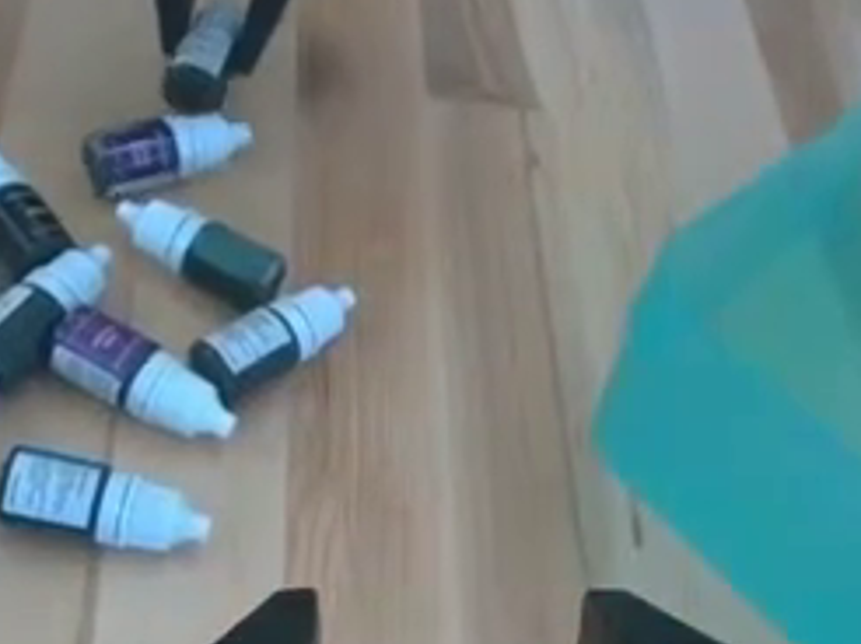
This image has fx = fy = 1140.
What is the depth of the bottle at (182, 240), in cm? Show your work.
True size ≈ 5.0 cm
Edges: (121, 207), (278, 292)
Size in pixels = sqrt((278 - 121)^2 + (292 - 207)^2) = 179 px
Depth = focal length * true size / size in pixels = 1140 * 5.0 / 179 = 31.8 cm
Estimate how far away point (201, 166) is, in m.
0.33
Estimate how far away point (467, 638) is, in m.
0.28
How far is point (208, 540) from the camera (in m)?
0.28
